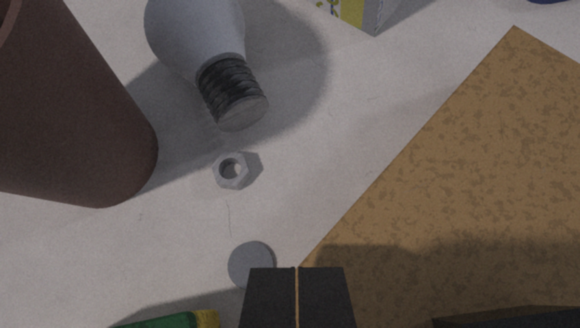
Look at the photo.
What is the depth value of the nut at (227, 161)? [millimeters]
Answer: 192
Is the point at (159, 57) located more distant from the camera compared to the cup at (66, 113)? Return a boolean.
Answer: true
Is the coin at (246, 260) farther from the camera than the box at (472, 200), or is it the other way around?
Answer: coin
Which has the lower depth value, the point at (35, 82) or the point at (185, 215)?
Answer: point at (35, 82)
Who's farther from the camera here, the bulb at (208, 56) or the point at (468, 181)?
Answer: bulb at (208, 56)
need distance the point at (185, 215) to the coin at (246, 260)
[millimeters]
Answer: 37
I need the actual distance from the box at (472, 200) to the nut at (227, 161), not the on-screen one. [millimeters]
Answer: 109
